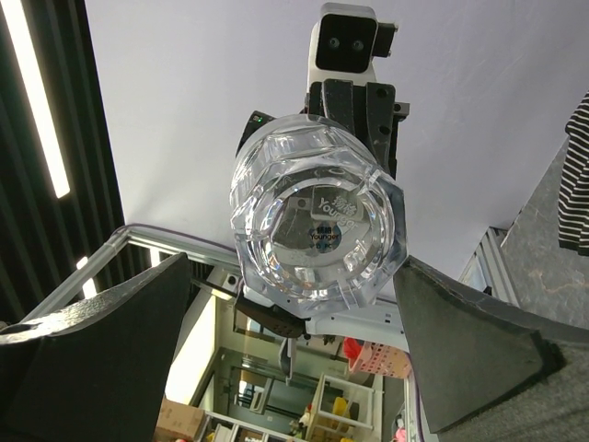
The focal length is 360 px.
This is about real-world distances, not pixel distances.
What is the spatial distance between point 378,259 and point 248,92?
0.676 m

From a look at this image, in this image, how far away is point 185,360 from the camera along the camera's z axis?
4.883 meters

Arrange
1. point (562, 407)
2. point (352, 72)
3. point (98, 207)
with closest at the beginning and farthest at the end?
point (562, 407) → point (352, 72) → point (98, 207)

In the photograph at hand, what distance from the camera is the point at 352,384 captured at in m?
5.285

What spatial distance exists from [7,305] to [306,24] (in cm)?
246.0

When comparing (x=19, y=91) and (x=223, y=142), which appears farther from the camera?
(x=19, y=91)

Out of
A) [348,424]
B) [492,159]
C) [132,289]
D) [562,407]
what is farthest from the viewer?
[348,424]

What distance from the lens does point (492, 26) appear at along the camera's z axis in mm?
581

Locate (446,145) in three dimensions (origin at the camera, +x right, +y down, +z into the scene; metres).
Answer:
(0.302, -0.153, 0.709)

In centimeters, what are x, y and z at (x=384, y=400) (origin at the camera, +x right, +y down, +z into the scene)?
(112.5, 222.3, 446.3)

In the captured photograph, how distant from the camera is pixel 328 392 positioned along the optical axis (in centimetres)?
552.7

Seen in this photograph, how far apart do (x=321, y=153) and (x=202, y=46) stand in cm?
68.1

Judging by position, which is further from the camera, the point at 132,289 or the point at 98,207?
the point at 98,207

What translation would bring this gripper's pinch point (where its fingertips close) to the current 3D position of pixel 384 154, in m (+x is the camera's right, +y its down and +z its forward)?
(0.056, -0.058, 0.067)

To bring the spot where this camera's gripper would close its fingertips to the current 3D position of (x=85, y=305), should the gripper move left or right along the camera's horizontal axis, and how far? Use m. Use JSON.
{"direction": "left", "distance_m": 0.052}

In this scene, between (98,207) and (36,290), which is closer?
(36,290)

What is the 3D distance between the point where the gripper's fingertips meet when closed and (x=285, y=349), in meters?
0.805

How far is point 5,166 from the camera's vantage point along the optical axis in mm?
1864

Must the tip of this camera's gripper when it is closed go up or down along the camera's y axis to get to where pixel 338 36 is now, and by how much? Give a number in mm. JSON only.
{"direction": "up", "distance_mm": 153}

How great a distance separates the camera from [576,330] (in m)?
0.073

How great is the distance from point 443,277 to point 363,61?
0.213 m

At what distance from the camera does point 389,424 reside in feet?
13.244

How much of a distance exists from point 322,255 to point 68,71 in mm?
2554

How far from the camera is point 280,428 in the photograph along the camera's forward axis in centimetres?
533.4

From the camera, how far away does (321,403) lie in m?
5.233

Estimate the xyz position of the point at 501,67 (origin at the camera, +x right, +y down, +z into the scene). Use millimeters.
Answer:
(356, -266, 611)

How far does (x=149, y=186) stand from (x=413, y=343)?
92.8cm
